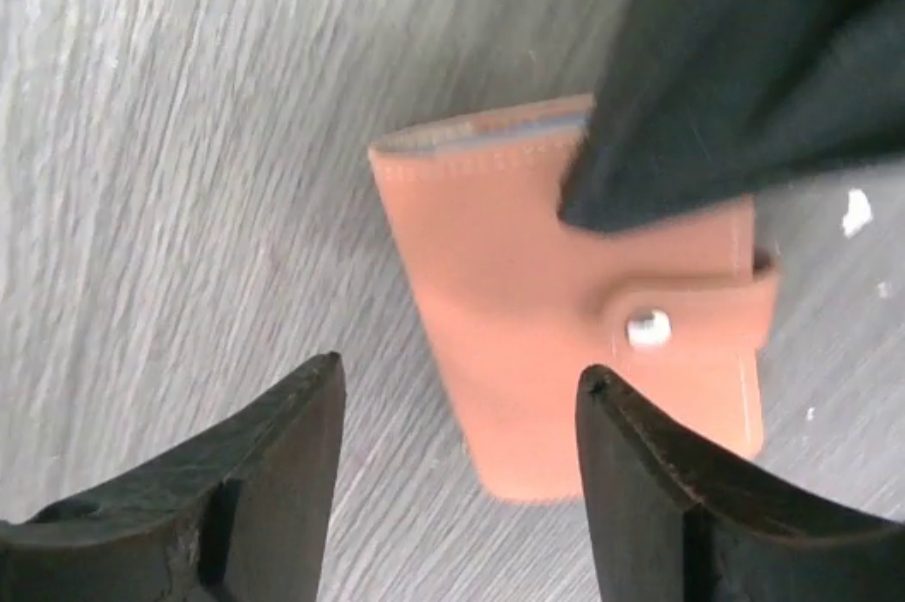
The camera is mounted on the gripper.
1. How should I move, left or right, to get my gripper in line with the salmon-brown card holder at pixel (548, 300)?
right
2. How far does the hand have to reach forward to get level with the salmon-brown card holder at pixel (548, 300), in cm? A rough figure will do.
2 centimeters
